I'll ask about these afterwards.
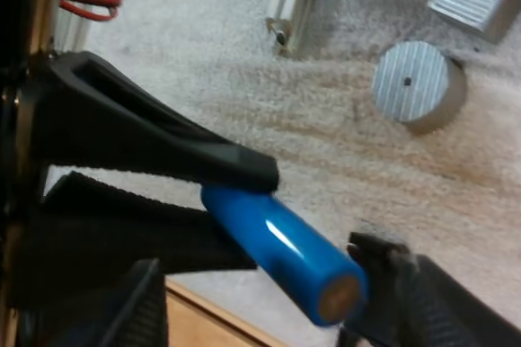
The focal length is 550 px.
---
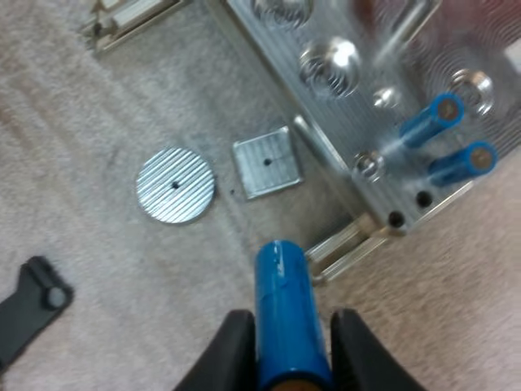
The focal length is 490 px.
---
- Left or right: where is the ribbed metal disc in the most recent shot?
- Left.
